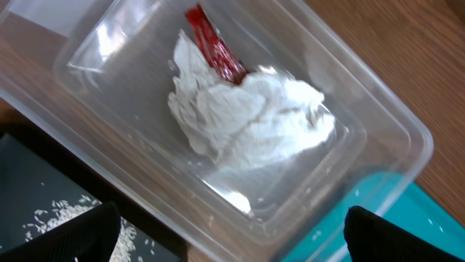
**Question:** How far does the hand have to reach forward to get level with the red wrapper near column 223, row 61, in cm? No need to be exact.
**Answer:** Roughly 16 cm.

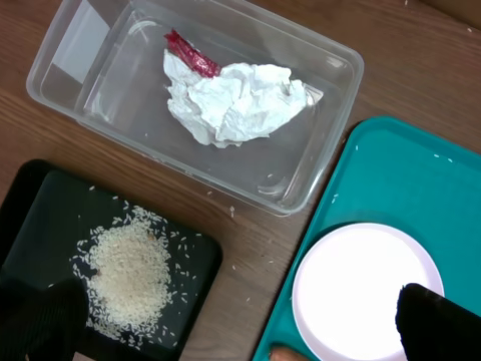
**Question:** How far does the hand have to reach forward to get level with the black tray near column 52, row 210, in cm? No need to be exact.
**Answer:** Roughly 29 cm.

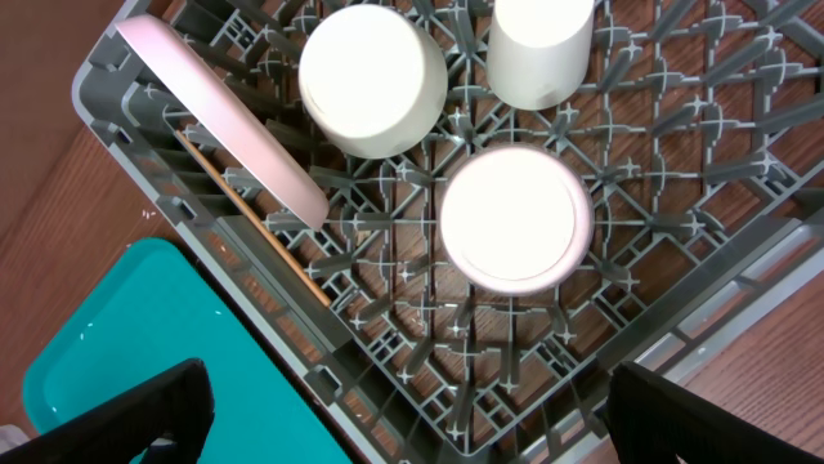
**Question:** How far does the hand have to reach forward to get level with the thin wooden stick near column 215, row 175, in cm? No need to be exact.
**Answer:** Roughly 33 cm.

